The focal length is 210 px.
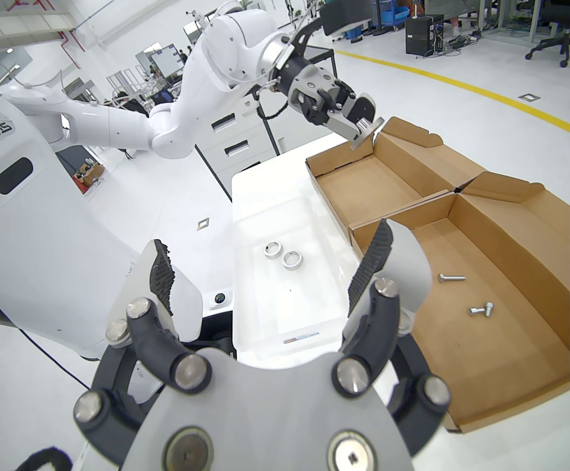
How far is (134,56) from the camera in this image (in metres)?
4.978

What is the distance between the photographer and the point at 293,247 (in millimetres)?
534

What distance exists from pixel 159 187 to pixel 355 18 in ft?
11.118

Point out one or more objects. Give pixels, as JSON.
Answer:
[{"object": "clear tray", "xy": [267, 330]}]

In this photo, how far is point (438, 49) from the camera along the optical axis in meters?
2.705

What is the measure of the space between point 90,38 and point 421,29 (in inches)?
273.92

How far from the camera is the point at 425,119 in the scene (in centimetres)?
186.8

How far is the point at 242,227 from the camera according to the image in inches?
25.95

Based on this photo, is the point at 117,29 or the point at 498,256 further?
the point at 117,29

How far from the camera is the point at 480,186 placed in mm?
387

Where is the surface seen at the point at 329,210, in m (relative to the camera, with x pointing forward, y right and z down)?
(0.568, 0.142, -0.044)

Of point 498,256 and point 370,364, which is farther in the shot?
point 498,256

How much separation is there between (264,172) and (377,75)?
3220mm

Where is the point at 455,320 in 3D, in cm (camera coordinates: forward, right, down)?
(31.4, 28.3, 14.6)

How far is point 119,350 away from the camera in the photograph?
0.071 metres

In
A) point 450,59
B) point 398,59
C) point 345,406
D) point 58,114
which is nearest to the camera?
point 345,406

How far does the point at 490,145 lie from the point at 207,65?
6.544ft

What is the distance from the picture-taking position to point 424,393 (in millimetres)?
59
